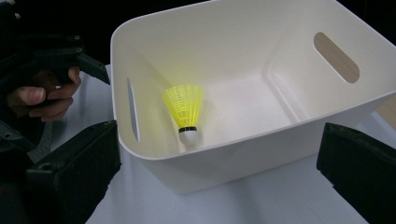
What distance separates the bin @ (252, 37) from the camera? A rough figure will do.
0.31 m

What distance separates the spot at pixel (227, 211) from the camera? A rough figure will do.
0.25 m

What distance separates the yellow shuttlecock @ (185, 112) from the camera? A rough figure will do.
0.29 m

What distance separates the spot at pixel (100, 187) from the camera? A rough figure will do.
0.07 m

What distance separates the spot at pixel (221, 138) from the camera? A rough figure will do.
0.30 m

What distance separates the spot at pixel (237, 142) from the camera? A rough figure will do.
0.14 m

